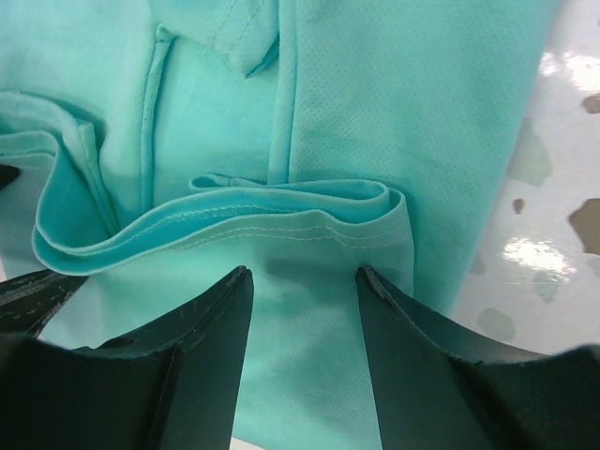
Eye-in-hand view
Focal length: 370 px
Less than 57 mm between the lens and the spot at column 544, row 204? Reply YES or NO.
NO.
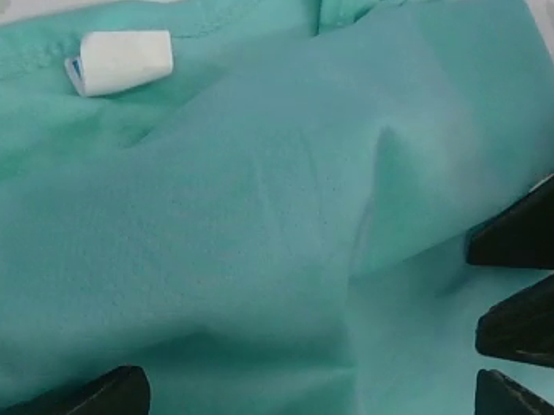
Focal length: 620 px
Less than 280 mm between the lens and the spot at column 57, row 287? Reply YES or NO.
YES.
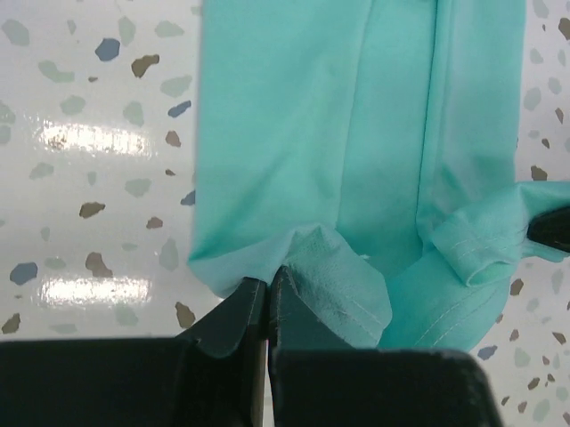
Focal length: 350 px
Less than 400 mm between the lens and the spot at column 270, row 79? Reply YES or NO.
YES.
